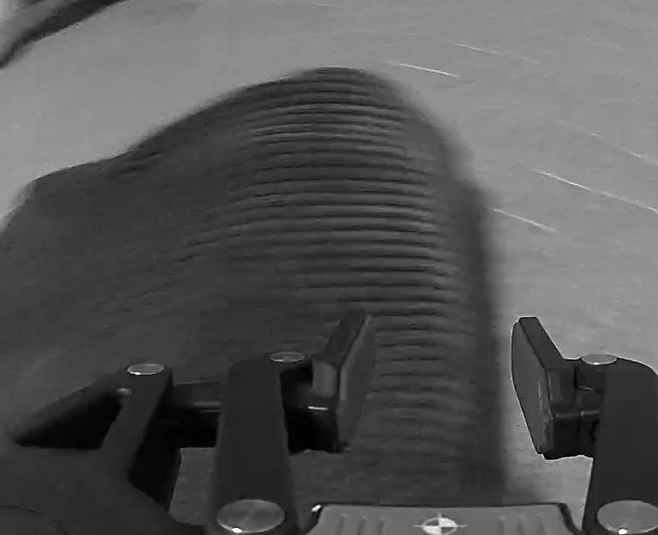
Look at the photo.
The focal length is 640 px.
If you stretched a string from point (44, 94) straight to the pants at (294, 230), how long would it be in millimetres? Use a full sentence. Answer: In the real scene, point (44, 94) and the pants at (294, 230) are separated by 614 millimeters, point to point.
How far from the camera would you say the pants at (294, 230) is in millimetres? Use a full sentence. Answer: The pants at (294, 230) lie at roughly 308 millimeters from the camera.
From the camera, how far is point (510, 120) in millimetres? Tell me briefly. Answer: The photo places point (510, 120) at a depth of 399 millimeters.
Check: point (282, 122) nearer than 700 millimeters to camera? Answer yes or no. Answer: yes
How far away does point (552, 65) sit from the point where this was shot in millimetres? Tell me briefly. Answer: Looking through the camera, point (552, 65) is about 417 millimeters away.
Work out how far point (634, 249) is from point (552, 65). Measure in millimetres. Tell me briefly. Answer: The distance of point (634, 249) from point (552, 65) is about 177 millimeters.
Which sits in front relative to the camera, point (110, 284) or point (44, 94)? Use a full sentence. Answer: In the depth comparison of point (110, 284) and point (44, 94), the closer one is point (110, 284).
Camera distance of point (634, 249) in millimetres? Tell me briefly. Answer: Measured from the camera, point (634, 249) is 303 millimeters away.
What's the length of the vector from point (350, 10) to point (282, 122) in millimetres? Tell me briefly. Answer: The distance from point (350, 10) to point (282, 122) is 286 millimeters.
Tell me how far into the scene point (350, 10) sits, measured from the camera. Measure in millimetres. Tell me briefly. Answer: Point (350, 10) lies at roughly 579 millimeters from the camera.
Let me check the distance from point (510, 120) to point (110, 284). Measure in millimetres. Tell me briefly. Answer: From point (510, 120) to point (110, 284) it is 268 millimeters.
